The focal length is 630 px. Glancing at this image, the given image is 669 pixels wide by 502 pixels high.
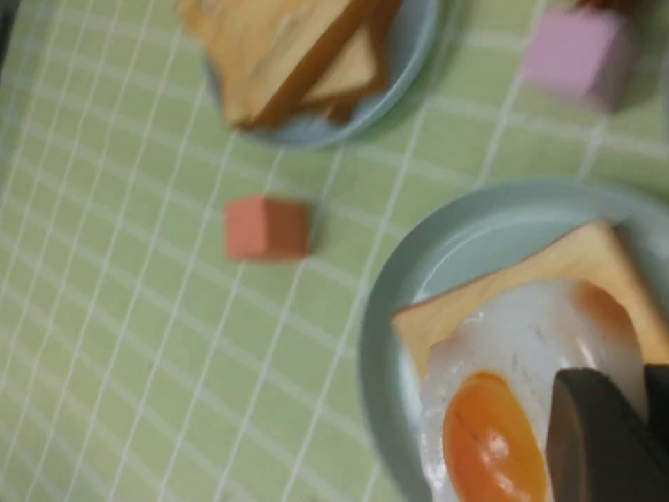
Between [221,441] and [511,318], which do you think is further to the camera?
[221,441]

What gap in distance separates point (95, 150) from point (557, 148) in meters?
0.406

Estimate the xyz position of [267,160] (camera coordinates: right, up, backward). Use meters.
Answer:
(-0.044, 0.059, -0.419)

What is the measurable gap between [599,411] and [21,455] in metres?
0.587

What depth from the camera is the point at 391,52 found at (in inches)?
14.10

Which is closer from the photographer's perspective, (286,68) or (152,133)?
(286,68)

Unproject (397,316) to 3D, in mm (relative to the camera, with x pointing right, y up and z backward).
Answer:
(32, -33, -317)

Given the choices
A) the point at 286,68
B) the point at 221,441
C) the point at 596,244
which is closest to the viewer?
the point at 596,244

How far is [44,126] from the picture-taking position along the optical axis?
24.37 inches

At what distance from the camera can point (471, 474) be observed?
0.433 ft

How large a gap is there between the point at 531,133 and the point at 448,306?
94 millimetres

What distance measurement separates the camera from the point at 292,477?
0.368 m

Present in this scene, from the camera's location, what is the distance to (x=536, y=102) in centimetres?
30.7

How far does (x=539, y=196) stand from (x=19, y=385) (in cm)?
50.1

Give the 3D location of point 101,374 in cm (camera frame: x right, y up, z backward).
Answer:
(-18.1, -9.6, -50.3)

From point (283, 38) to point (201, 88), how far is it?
145 mm

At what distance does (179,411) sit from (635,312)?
30.9 cm

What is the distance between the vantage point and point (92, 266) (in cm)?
53.3

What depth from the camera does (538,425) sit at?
127mm

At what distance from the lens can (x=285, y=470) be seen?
0.372 meters

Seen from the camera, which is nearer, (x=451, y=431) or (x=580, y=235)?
(x=451, y=431)

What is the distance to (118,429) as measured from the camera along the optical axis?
1.577ft

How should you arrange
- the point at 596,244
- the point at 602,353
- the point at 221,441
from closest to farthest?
the point at 602,353 → the point at 596,244 → the point at 221,441
